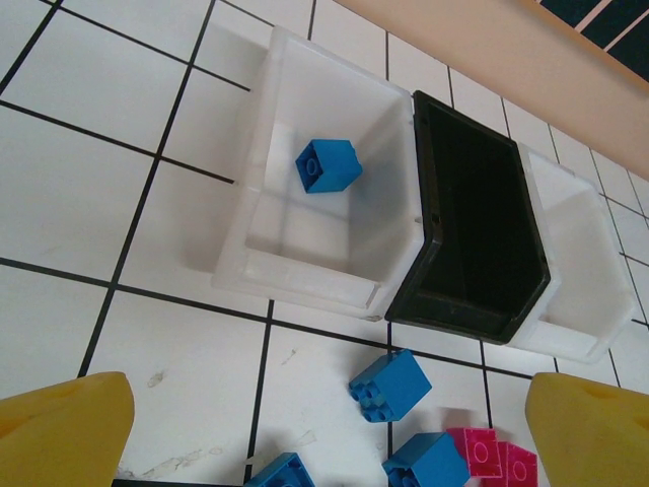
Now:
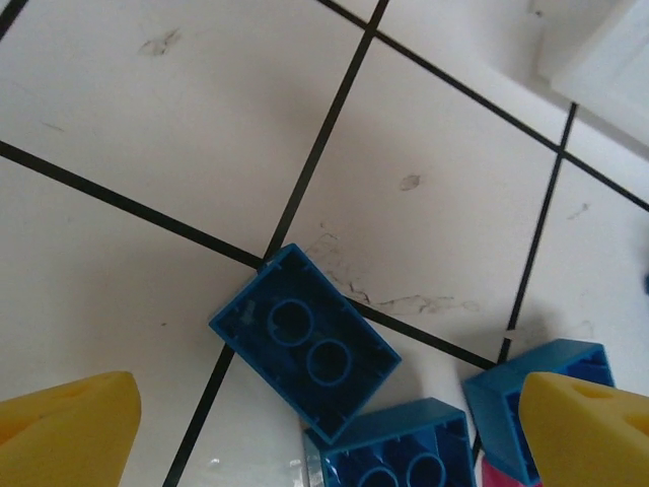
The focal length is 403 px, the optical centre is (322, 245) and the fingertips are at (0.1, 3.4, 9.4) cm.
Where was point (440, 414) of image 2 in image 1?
out of view
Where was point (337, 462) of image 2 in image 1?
out of view
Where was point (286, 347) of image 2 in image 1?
out of view
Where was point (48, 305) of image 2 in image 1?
out of view
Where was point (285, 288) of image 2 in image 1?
out of view
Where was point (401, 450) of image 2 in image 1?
out of view
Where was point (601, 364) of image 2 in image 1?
[299, 466]
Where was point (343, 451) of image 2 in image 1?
out of view
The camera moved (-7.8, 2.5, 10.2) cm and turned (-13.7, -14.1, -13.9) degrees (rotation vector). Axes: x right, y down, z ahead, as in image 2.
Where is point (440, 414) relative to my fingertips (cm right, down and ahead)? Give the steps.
Same point in image 1: out of view, so can't triangulate
Depth ≈ 12.7 cm
Right of the camera = (x − centre x) × depth ÷ focal length = (440 − 322) × 12.7 ÷ 403 = 3.7 cm
Down from the camera = (y − centre y) × depth ÷ focal length = (414 − 245) × 12.7 ÷ 403 = 5.3 cm
Offset = (right, down, depth) − fingertips = (3.7, 5.3, 12.7) − (0.1, 3.4, 9.4) = (3.6, 1.9, 3.3) cm
Between the fingers? no
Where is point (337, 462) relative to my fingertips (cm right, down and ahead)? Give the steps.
Same point in image 1: out of view, so can't triangulate
Depth ≈ 11.9 cm
Right of the camera = (x − centre x) × depth ÷ focal length = (337 − 322) × 11.9 ÷ 403 = 0.4 cm
Down from the camera = (y − centre y) × depth ÷ focal length = (462 − 245) × 11.9 ÷ 403 = 6.4 cm
Offset = (right, down, depth) − fingertips = (0.4, 6.4, 11.9) − (0.1, 3.4, 9.4) = (0.3, 3.0, 2.5) cm
Between the fingers? no
